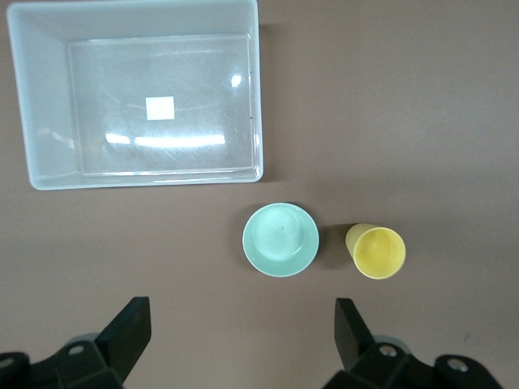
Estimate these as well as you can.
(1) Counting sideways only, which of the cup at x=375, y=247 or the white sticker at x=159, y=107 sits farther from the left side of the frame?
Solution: The cup
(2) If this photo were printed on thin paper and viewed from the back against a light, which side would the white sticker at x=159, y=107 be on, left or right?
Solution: Right
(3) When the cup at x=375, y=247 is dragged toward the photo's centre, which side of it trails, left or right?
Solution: Right
